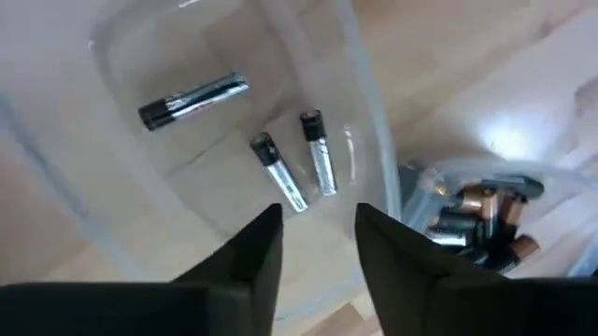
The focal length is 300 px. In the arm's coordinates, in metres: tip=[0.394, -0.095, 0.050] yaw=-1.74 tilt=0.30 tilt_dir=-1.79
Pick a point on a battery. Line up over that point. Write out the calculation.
Battery: pixel (263, 145)
Going straight down, the gripper lands at: (285, 167)
Gap right in the image: about -0.012 m
Gap up in the image: about 0.014 m
Image right, in the arm's axes = (cos(yaw), sin(yaw)) = (cos(-1.74), sin(-1.74)) = (-0.168, -0.986)
Image up, in the arm's axes = (-sin(yaw), cos(yaw)) = (0.986, -0.168)
Move = gap right * image right + gap up * image up = -0.012 * (-0.168, -0.986) + 0.014 * (0.986, -0.168) = (0.016, 0.009) m
Target = tip + move = (0.394, -0.095) + (0.016, 0.009) = (0.410, -0.086) m
Length of the move = sqrt(0.016^2 + 0.009^2) = 0.018 m
Lined up to begin with (within 0.02 m)? 0.018 < 0.02, so yes
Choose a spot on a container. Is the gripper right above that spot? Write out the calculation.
Container: pixel (557, 220)
Going straight down, the gripper lands at: (285, 167)
Gap right in the image: about 0.246 m
Gap up in the image: about -0.080 m
Image right, in the arm's axes = (cos(yaw), sin(yaw)) = (cos(-1.74), sin(-1.74)) = (-0.168, -0.986)
Image up, in the arm's axes = (-sin(yaw), cos(yaw)) = (0.986, -0.168)
Move = gap right * image right + gap up * image up = 0.246 * (-0.168, -0.986) + (-0.080) * (0.986, -0.168) = (-0.120, -0.229) m
Target = tip + move = (0.394, -0.095) + (-0.120, -0.229) = (0.274, -0.324) m
Length of the move = sqrt((-0.120)^2 + (-0.229)^2) = 0.259 m
Lined up (within 0.02 m)? 0.259 >= 0.02, so no
